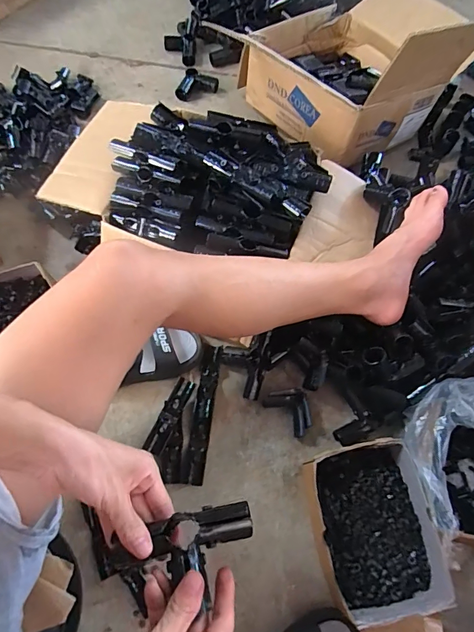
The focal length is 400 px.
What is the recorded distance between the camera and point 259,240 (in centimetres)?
64.6

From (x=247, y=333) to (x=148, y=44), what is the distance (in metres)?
0.893

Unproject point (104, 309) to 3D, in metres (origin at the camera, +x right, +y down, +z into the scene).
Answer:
(-0.147, -0.008, 0.447)

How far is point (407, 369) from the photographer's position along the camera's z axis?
24.97 inches

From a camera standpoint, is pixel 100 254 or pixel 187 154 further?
pixel 187 154

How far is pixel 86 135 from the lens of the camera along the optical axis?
0.781 metres

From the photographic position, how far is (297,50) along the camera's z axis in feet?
3.125

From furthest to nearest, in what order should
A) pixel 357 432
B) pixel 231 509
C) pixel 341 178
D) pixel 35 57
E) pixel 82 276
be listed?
pixel 35 57, pixel 341 178, pixel 357 432, pixel 82 276, pixel 231 509

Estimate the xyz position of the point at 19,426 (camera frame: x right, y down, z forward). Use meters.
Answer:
(-0.187, 0.095, 0.345)

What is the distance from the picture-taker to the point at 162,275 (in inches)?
19.11

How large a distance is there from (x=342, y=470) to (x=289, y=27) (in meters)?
0.929

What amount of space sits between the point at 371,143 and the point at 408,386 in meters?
0.505

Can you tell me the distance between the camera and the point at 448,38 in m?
0.680

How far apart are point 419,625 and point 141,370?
56.2cm

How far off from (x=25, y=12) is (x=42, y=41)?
156 millimetres

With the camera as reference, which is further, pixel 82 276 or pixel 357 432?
pixel 357 432

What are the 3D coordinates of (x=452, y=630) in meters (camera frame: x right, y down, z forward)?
(0.314, 0.458, 0.588)

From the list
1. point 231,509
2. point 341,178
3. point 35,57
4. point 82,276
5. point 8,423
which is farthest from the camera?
point 35,57

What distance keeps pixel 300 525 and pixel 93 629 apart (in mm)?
322

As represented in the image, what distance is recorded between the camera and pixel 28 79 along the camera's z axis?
913 mm

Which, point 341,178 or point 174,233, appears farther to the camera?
point 341,178

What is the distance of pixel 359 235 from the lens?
0.713 m

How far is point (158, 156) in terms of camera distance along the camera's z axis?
25.97 inches
